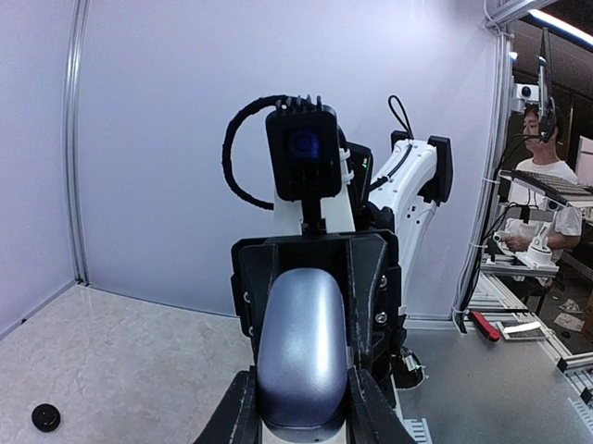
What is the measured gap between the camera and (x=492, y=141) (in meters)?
0.618

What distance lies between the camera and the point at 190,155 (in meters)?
0.694

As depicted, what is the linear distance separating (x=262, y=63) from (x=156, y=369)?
634mm

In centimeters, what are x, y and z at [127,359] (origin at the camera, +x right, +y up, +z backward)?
(-31.8, -25.6, -51.9)

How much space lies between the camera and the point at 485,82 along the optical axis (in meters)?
0.592

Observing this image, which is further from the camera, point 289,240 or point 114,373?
point 114,373

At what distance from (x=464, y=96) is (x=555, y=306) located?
2959mm

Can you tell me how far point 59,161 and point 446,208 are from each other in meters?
0.950

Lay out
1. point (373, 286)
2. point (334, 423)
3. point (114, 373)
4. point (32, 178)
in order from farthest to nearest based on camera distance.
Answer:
point (32, 178), point (114, 373), point (373, 286), point (334, 423)

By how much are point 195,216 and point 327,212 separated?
1.947ft

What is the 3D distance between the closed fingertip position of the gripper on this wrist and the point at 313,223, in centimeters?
10.9

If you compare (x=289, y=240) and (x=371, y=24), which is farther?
(x=371, y=24)

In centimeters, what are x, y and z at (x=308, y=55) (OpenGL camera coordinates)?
(2.2, 34.5, -61.4)

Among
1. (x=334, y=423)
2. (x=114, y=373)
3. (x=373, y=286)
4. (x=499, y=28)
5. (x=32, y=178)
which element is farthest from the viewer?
(x=32, y=178)

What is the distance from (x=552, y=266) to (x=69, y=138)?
1708 millimetres

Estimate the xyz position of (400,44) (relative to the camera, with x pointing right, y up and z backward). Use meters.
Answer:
(0.215, 0.371, -0.591)

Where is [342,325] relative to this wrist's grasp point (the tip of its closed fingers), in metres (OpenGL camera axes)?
(0.012, 0.019, -0.003)

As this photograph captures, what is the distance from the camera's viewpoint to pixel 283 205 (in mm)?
197

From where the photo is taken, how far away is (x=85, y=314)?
2.020 ft

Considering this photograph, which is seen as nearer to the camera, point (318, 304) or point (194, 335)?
point (318, 304)

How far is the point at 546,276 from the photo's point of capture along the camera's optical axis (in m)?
1.046

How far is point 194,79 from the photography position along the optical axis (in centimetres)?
64.5

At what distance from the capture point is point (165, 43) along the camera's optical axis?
624mm

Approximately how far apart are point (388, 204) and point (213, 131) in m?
0.465

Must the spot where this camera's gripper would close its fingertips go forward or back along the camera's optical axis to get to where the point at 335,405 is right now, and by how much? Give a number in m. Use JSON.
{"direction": "back", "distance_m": 0.023}

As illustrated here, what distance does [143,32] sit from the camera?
24.38 inches

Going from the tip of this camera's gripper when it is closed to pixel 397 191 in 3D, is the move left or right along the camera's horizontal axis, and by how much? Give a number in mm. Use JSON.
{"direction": "right", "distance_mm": 115}
